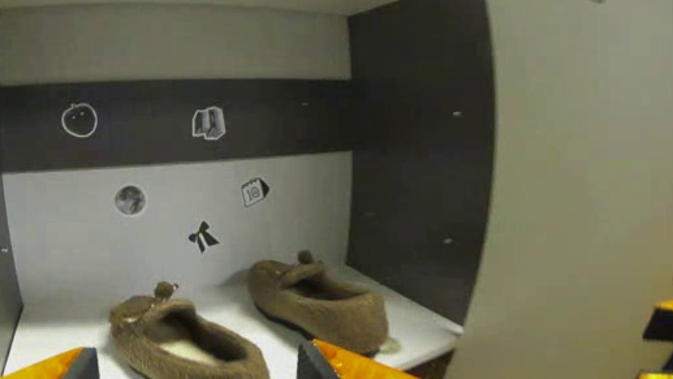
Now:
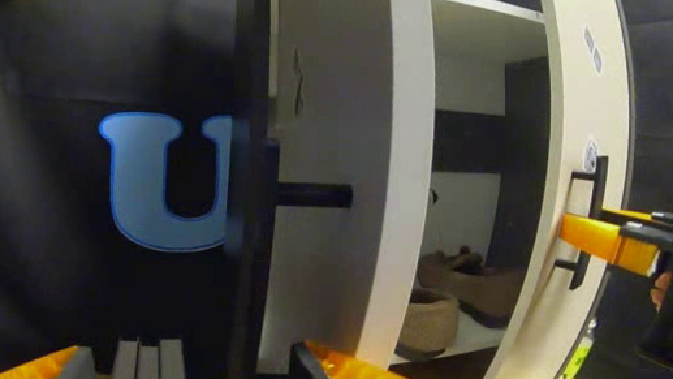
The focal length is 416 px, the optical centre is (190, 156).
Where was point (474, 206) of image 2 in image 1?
[320, 196]
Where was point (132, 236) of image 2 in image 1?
out of view
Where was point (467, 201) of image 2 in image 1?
[308, 190]
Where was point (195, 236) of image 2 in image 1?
hidden
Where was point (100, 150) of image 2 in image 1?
out of view
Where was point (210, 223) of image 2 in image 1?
hidden
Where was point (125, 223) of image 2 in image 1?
out of view
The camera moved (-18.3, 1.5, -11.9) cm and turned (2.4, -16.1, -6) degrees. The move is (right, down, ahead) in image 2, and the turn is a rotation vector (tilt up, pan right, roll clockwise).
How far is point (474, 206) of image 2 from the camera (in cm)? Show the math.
In image 1: (320, 196)
Lens distortion: too large to triangulate
Estimated depth ≈ 63.4 cm
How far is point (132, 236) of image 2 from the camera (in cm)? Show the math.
In image 1: out of view, so can't triangulate
Estimated depth ≈ 87.0 cm
